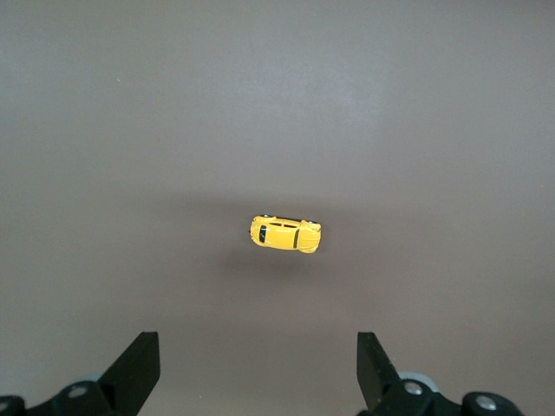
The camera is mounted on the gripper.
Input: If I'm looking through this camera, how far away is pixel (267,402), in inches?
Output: Approximately 23.0 in.
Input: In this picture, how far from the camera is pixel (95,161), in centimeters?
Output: Approximately 50.8 cm.
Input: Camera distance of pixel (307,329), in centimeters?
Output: Approximately 55.4 cm.
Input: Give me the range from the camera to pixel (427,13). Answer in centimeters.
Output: Approximately 45.7 cm.
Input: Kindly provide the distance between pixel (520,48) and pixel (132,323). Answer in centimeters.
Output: Approximately 72.1 cm.
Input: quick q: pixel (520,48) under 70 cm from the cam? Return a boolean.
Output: True
